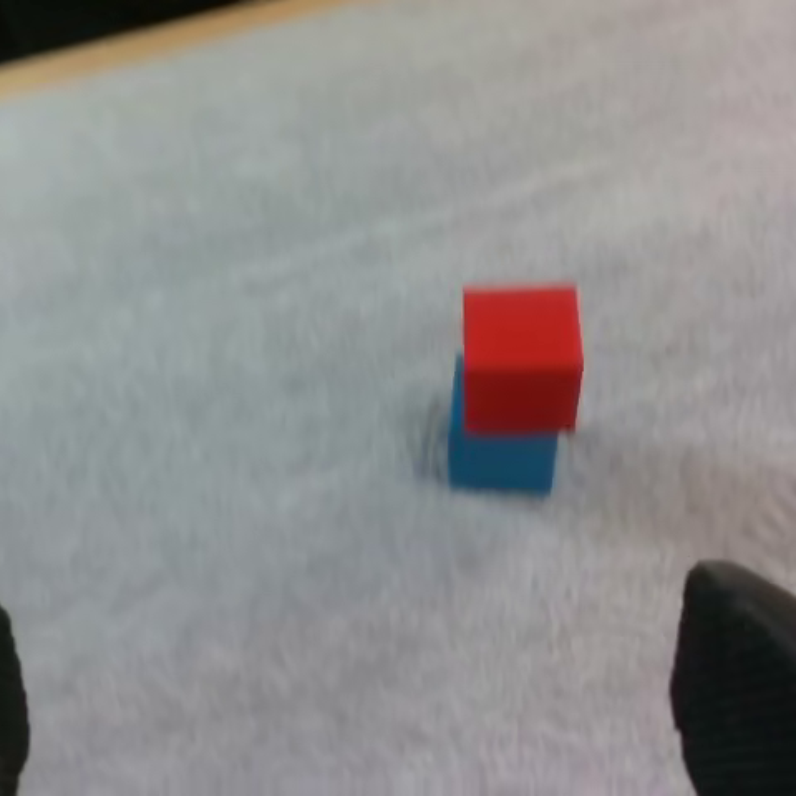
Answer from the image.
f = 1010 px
<question>the red cube at (521, 330) how wide
Give it in cm. Reply in plain English.</question>
<answer>Something like 3.6 cm.</answer>
<question>If I'm looking through this camera, how far away is the red cube at (521, 330)? Give it in cm. Reply in plain English.</question>
<answer>It's 32.4 cm away.</answer>
